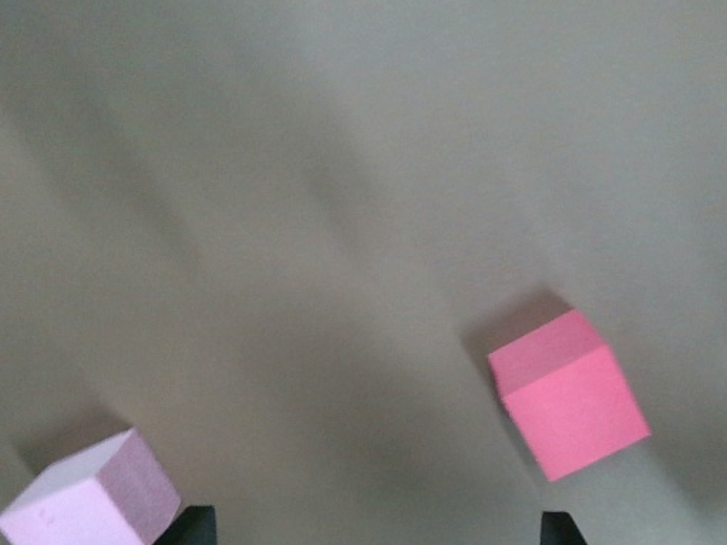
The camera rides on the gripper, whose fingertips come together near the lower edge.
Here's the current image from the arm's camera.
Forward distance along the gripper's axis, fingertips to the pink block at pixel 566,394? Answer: 4.7 inches
